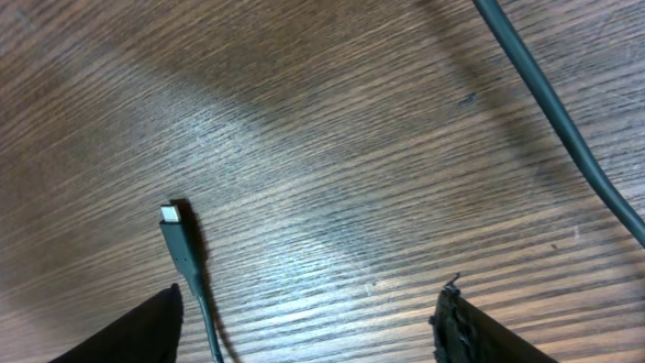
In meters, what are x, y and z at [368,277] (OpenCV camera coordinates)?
(0.017, 0.035, 0.131)

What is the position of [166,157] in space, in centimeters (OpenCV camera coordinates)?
(-5.8, -0.9, 12.9)

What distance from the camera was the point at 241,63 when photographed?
0.11 m

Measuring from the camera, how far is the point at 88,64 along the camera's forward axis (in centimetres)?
12.2

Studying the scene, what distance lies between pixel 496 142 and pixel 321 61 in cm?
5.6

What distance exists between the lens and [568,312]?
12.0cm

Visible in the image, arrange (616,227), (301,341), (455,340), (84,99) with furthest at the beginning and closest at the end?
(301,341), (84,99), (616,227), (455,340)

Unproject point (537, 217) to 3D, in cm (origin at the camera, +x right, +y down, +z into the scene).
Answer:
(6.5, 1.1, 11.0)

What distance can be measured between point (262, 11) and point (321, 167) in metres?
0.05

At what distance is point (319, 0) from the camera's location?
0.326 feet

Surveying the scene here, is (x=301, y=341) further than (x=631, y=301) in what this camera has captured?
Yes

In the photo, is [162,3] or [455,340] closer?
[455,340]

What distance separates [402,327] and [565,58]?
4.02 inches

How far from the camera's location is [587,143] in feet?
0.33

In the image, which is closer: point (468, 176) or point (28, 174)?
point (468, 176)

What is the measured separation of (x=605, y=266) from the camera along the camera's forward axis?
0.11m

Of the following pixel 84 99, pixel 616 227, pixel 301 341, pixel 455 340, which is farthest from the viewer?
pixel 301 341

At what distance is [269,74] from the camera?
110mm

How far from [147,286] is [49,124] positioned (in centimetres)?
7.9

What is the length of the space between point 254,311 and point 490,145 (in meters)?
0.11

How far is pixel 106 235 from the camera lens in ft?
0.49

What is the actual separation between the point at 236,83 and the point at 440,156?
2.67 inches

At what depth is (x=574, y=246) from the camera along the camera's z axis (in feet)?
0.36
